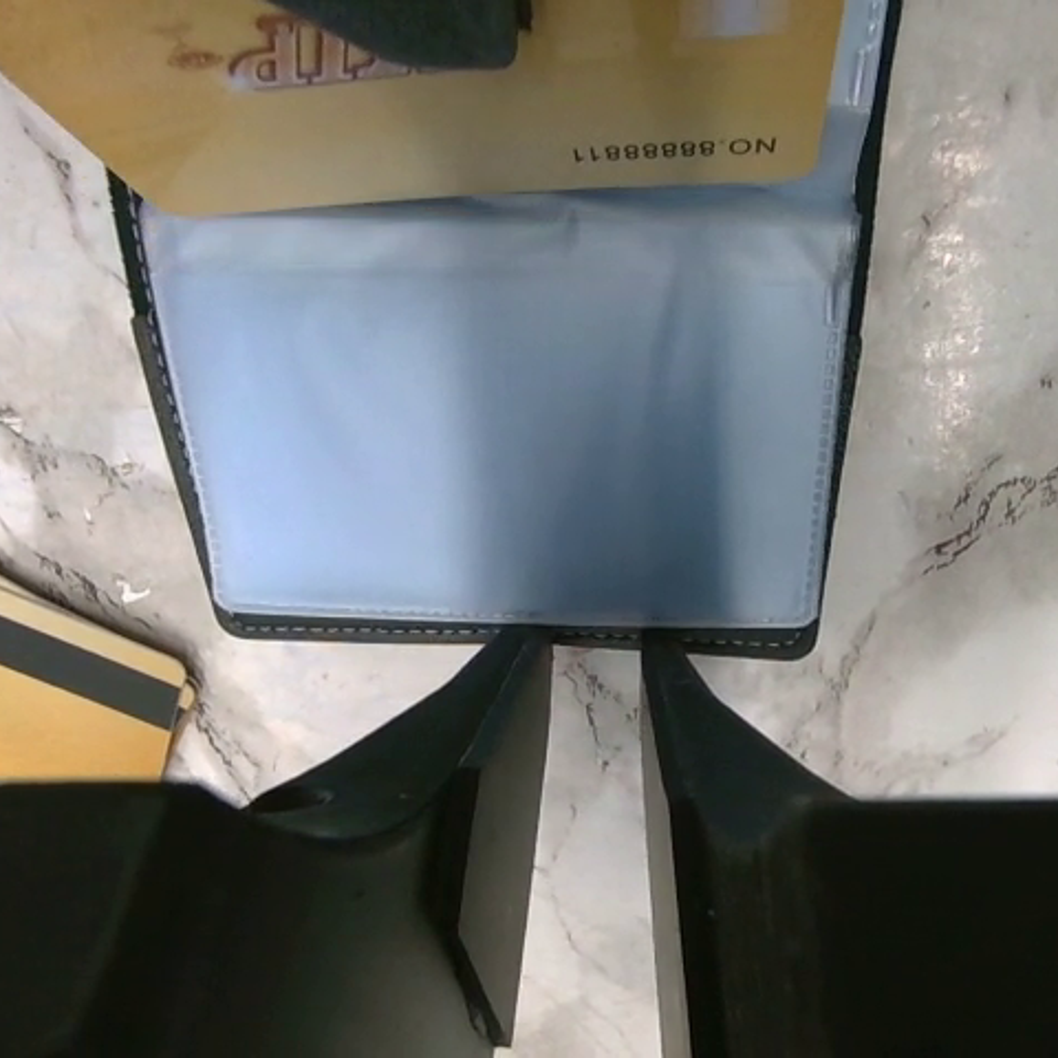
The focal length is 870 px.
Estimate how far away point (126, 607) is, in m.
0.160
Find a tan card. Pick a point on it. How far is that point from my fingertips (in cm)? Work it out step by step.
Where the fingertips would meet: pixel (588, 648), depth ≈ 14.9 cm
Tan card: pixel (230, 109), depth ≈ 9.0 cm
Ahead = object depth - fingertip depth = 9.0 - 14.9 = -5.9 cm
Right of the fingertips ≈ -3.5 cm
Down from the fingertips ≈ -6.4 cm
Distance = √(ahead² + right² + down²) = √((-5.9)² + (-3.5)² + (-6.4)²) = 9.4 cm
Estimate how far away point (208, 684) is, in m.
0.168
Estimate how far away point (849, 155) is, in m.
0.110
